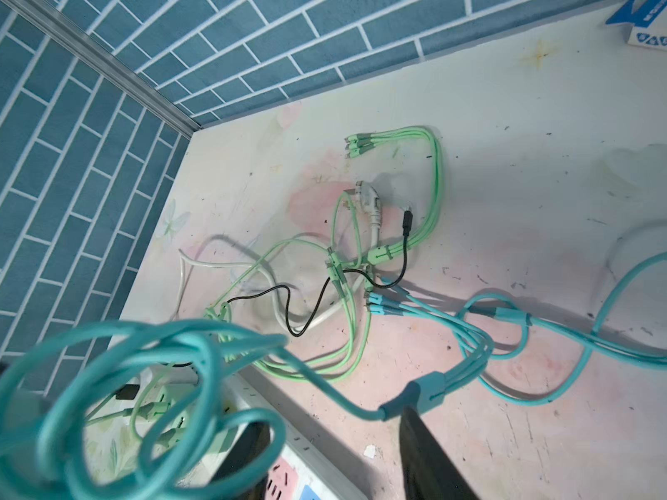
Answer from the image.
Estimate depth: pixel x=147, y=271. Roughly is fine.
Pixel x=147, y=271 sits 0.56 m from the camera.
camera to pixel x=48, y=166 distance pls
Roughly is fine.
As far as I can tell, pixel x=48, y=166 is 0.51 m from the camera.
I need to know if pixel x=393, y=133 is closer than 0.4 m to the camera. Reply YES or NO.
YES.
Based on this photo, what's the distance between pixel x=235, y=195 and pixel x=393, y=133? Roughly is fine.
Pixel x=235, y=195 and pixel x=393, y=133 sit about 0.28 m from each other.
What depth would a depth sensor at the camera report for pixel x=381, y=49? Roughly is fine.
The estimated depth of pixel x=381, y=49 from the camera is 0.40 m.
